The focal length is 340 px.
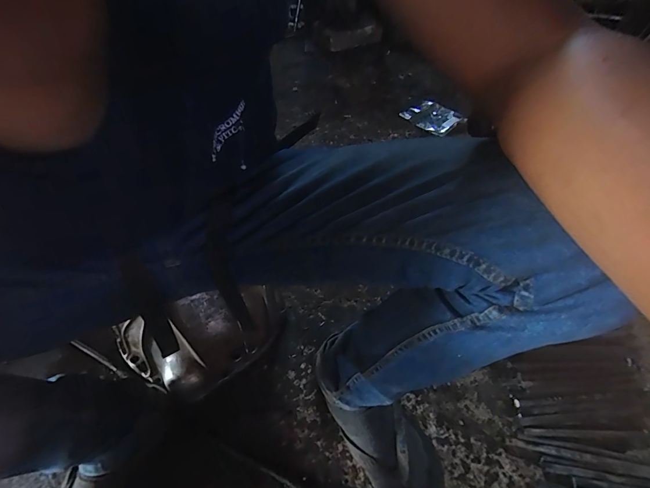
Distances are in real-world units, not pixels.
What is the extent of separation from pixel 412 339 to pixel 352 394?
17.1cm

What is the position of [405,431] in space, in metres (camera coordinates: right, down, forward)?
(0.118, 0.276, 0.501)

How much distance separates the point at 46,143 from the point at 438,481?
0.596 metres

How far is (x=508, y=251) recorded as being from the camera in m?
0.216

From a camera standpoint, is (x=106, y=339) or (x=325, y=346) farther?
(x=106, y=339)

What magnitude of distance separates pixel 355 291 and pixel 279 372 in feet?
0.730

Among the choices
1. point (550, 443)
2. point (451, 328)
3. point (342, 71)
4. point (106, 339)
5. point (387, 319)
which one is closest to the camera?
point (451, 328)

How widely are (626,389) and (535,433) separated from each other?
18.5cm

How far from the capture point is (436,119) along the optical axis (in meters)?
1.224

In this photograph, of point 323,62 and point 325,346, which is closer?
point 325,346

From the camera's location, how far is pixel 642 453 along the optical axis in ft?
1.716

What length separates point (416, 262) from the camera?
271 mm

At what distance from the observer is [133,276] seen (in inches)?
14.29

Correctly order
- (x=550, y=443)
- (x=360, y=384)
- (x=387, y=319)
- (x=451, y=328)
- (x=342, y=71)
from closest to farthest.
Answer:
(x=451, y=328), (x=387, y=319), (x=360, y=384), (x=550, y=443), (x=342, y=71)

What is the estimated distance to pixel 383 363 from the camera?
38.5 cm

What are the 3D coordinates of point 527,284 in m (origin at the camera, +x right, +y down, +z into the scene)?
(0.134, 0.027, 0.225)

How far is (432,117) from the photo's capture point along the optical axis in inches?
48.87

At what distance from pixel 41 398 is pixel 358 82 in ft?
4.565

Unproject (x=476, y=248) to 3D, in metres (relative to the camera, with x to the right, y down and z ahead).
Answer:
(0.101, 0.003, 0.227)

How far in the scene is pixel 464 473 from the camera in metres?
0.506

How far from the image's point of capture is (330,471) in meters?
0.507

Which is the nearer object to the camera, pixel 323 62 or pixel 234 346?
pixel 234 346

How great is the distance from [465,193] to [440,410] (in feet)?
1.535
